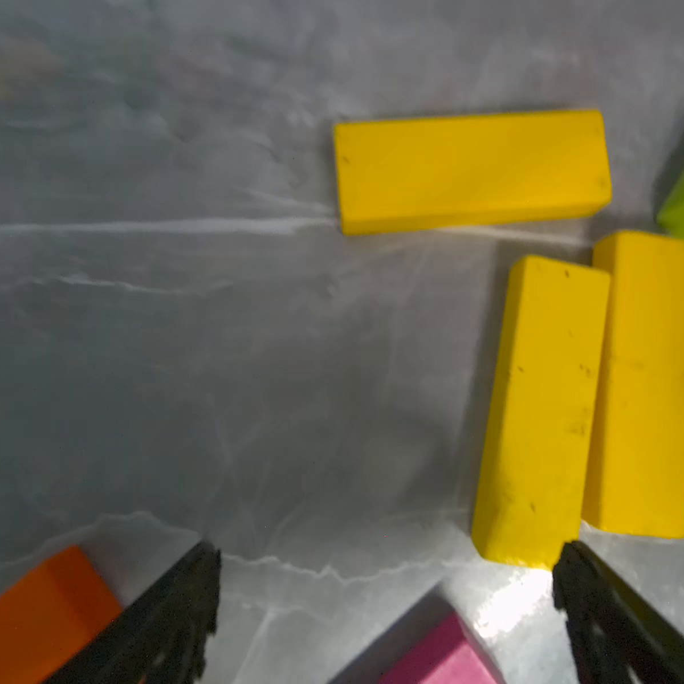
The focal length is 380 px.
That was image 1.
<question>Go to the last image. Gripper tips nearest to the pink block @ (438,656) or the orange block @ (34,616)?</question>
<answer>the pink block</answer>
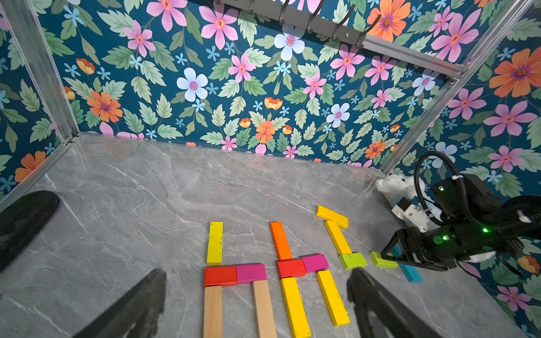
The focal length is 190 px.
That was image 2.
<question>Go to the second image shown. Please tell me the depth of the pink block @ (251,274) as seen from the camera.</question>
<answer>376 millimeters</answer>
